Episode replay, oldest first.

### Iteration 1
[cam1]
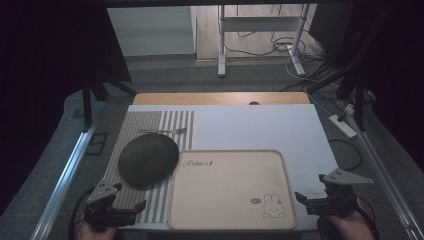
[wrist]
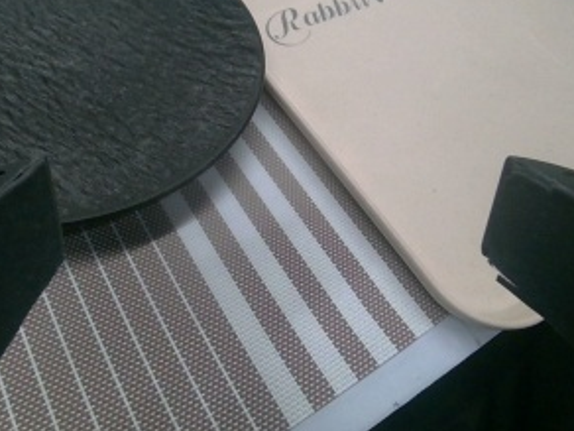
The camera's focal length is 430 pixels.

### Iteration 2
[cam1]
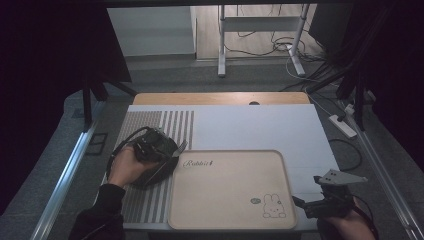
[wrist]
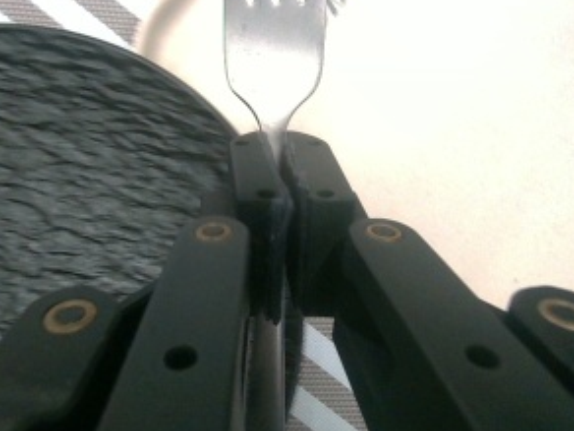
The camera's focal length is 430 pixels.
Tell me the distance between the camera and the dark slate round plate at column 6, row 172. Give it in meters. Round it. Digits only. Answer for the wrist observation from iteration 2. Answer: 0.15
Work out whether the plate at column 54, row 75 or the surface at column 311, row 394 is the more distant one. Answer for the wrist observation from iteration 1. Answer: plate at column 54, row 75
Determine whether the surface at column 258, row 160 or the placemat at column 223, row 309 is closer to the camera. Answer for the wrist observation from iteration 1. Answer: placemat at column 223, row 309
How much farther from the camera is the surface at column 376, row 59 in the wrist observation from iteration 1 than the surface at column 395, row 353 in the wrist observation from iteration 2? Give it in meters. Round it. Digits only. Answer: 0.21
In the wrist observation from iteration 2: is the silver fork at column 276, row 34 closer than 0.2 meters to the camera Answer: Yep
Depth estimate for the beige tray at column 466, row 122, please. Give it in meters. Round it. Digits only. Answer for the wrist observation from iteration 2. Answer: 0.20
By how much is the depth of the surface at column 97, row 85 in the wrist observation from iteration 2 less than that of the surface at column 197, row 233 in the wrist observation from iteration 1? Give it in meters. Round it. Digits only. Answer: 0.05
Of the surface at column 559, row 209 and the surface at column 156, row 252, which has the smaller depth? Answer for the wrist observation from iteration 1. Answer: surface at column 559, row 209
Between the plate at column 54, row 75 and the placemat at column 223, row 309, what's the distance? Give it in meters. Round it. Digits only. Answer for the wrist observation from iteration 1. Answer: 0.16
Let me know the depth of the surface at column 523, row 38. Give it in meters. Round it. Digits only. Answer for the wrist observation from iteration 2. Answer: 0.20
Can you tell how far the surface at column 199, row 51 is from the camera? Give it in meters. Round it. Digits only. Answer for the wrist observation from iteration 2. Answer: 0.17
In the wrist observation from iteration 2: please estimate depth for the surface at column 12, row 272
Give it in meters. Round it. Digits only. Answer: 0.15
